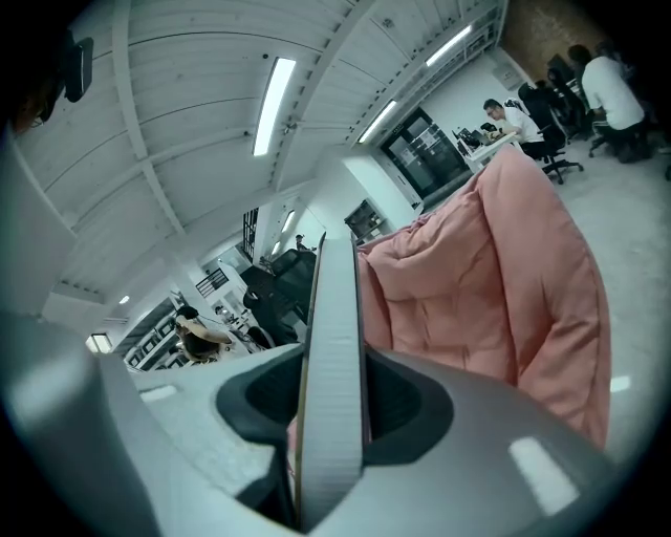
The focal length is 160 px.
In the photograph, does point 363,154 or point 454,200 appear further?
point 363,154

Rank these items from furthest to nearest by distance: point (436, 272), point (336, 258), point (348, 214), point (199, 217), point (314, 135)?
point (348, 214), point (314, 135), point (199, 217), point (436, 272), point (336, 258)

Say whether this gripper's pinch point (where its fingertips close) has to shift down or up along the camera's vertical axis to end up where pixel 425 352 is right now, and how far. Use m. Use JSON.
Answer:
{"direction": "down", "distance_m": 0.183}

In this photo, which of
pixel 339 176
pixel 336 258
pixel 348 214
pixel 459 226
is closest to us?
pixel 336 258

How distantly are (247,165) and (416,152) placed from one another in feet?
16.106

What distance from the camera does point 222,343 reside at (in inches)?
41.46

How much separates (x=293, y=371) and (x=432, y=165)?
606.3 centimetres

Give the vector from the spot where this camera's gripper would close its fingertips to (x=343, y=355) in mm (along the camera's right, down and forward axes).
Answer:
(11, -7, -26)

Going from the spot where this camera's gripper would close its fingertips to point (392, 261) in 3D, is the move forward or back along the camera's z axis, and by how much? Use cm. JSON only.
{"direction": "forward", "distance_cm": 32.9}

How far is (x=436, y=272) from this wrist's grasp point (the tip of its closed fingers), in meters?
0.351

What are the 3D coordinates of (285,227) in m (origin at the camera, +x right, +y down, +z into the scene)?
(-1.767, -1.571, 5.408)

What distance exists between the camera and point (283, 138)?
94.10 inches

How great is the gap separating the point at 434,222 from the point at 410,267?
130mm

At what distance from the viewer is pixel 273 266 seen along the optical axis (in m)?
1.663

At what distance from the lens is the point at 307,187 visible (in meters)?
4.508

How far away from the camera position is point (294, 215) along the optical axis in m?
5.293

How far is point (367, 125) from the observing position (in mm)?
3209

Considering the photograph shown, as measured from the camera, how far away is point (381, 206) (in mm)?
3584

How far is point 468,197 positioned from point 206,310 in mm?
3291

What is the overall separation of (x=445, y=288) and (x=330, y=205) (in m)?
4.510

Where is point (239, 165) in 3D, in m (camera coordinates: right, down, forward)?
(-1.683, -1.866, 2.236)

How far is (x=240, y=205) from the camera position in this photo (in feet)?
9.912

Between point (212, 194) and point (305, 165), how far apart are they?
7.886 feet

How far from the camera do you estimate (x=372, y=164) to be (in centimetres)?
416.0

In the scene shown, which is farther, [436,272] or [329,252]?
[436,272]

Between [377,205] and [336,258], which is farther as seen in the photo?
[377,205]

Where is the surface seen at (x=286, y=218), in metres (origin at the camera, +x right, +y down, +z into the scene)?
(-1.680, -1.818, 5.220)
